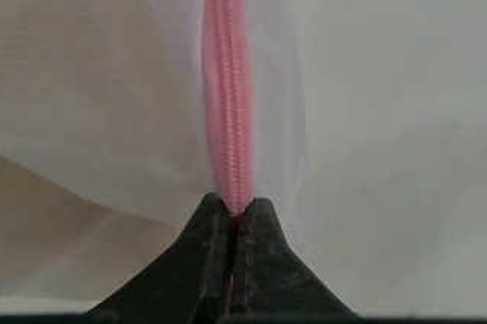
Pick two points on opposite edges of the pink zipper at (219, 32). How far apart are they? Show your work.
True span ≈ 1.0 cm
Opposite edges: (202, 33), (246, 31)
Apparent span = √((246 − 202)² + (33 − 31)²) = 44 px
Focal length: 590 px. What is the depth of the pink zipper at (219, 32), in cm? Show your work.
Distance from the camera = focal length × true span / apparent span = 590 × 1.0 / 44 = 13.4 cm
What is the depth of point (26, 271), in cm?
22.7
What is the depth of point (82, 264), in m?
0.239
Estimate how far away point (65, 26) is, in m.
0.212
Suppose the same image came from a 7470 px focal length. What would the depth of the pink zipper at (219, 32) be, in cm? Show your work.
Distance from the camera = focal length × true span / apparent span = 7470 × 1.0 / 44 = 169.8 cm
